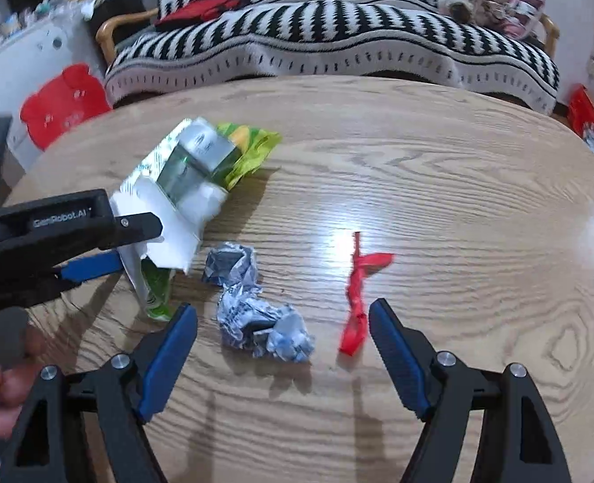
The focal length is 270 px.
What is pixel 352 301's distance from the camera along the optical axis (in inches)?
6.48

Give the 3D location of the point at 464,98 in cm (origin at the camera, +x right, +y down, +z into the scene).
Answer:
(25.3, -20.9, 30.8)

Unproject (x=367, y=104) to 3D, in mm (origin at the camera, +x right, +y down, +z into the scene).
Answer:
(90, -169, 301)

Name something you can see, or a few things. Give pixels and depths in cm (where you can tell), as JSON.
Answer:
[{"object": "red strip", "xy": [357, 290], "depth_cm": 16.7}, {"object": "black-and-white zigzag cover", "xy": [327, 34], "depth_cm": 57.8}, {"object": "table", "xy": [481, 210], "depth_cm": 19.8}, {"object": "white cabinet", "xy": [24, 55]}, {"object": "crumpled blue-white wrapper", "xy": [266, 330], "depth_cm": 13.2}, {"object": "red stool", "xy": [59, 104]}]

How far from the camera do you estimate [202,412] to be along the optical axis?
0.445 feet

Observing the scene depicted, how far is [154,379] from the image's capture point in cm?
6.7

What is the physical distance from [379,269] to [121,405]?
16.6 centimetres

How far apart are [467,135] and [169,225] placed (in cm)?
32.0

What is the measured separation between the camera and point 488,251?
17.6 centimetres

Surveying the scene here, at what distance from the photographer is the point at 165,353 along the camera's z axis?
3.11 inches

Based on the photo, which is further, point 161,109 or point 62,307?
point 161,109

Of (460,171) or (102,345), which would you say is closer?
(102,345)

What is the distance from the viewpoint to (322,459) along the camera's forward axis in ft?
0.382

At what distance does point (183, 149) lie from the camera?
190 mm

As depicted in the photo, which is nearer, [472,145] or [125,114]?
[472,145]

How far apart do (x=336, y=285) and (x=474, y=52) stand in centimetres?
81.3

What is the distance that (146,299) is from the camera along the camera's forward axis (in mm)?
161

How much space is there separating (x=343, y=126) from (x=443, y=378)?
0.268 meters
